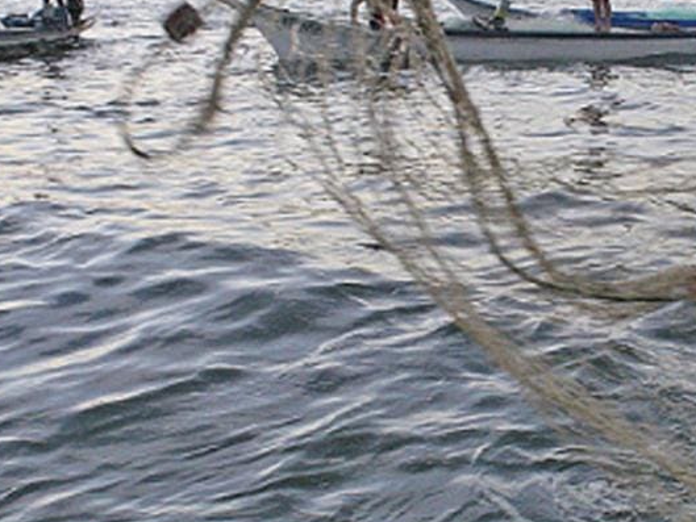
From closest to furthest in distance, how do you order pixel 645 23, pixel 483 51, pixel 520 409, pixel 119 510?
pixel 119 510
pixel 520 409
pixel 483 51
pixel 645 23

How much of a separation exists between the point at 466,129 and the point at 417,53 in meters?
0.21

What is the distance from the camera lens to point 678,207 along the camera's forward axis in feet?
12.0

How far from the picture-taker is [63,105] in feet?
55.8

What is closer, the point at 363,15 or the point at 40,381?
the point at 363,15

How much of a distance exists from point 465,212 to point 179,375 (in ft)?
8.65

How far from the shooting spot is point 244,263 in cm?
827

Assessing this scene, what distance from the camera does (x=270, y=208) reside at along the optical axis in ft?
32.8

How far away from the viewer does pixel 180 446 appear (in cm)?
553

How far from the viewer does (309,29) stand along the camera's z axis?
3635 millimetres

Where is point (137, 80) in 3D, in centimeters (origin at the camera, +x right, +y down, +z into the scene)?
(-52, -45, 310)

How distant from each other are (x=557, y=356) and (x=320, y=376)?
1230 millimetres

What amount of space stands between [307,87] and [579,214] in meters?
5.50

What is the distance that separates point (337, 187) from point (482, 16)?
20989 mm

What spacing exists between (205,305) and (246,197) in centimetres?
311

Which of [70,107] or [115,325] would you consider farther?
[70,107]

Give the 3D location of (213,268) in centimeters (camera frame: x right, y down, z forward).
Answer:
(-87, 5, 817)

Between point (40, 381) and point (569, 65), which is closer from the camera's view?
point (40, 381)

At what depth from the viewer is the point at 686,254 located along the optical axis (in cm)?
710

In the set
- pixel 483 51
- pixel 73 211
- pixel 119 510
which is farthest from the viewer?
pixel 483 51

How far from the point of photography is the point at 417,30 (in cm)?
264

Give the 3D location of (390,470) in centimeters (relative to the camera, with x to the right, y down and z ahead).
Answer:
(17, 87, 530)

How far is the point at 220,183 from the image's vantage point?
11.1 m
